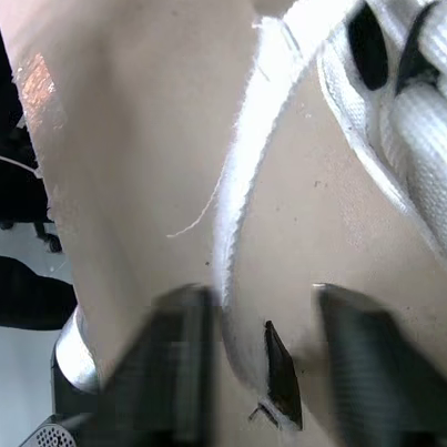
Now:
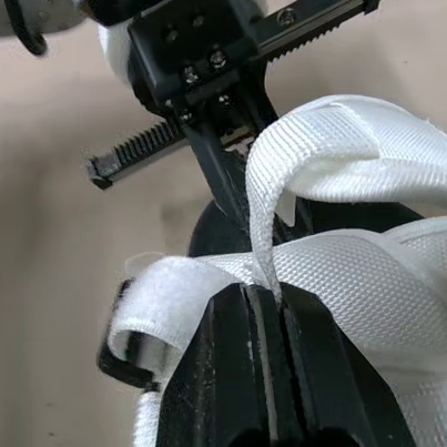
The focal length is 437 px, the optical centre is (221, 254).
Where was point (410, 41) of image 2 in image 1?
out of view
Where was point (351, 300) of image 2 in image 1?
out of view
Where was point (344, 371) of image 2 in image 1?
on the gripper
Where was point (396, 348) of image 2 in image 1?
out of view
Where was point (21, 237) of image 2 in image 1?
[113, 119]
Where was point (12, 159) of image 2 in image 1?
[71, 52]
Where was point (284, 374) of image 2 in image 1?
on the gripper
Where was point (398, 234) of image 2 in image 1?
out of view
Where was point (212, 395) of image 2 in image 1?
on the gripper
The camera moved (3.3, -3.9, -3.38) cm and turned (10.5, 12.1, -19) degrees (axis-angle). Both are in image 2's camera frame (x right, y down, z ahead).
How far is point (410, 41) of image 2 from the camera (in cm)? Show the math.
Same point in image 1: out of view, so can't triangulate
Estimated depth ≈ 24.7 cm
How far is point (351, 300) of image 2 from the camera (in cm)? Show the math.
Same point in image 1: out of view, so can't triangulate
Estimated depth ≈ 11.0 cm
